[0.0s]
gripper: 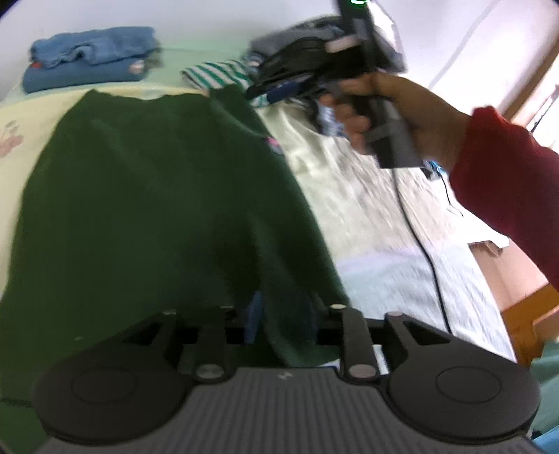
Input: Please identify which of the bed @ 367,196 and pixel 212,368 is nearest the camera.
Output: Pixel 212,368
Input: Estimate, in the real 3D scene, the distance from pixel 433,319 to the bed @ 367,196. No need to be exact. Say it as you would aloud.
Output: Eighteen centimetres
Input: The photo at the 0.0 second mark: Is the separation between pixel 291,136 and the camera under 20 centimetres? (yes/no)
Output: No
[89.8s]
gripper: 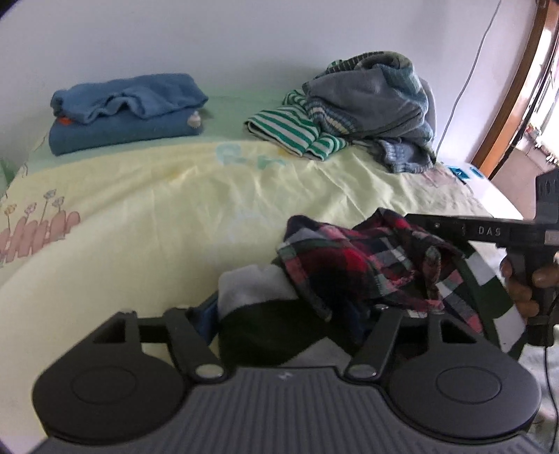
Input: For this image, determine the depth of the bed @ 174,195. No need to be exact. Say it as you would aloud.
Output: Twenty-five centimetres
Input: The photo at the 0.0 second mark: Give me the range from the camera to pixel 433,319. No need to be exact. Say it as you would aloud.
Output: Twenty-five centimetres
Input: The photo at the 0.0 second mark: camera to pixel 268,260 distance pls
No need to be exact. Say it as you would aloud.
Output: Twenty centimetres
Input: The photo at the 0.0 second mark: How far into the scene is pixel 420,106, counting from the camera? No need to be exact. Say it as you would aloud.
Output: Nineteen centimetres
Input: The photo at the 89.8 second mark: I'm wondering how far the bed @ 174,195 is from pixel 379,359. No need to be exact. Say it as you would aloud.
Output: Twenty-four centimetres
